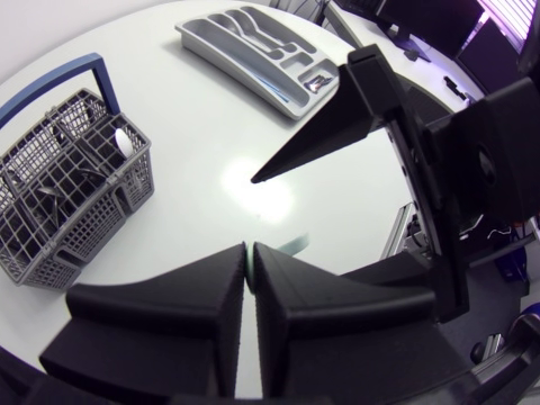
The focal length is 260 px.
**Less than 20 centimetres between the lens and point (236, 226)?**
Nope.

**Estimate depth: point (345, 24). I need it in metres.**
Around 0.910 metres.

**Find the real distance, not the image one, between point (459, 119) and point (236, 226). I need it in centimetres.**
Around 32.2 centimetres.

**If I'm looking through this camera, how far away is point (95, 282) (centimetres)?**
Around 27.1 centimetres.

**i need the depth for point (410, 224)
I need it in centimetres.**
Around 43.0 centimetres.

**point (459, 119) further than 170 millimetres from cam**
Nope.

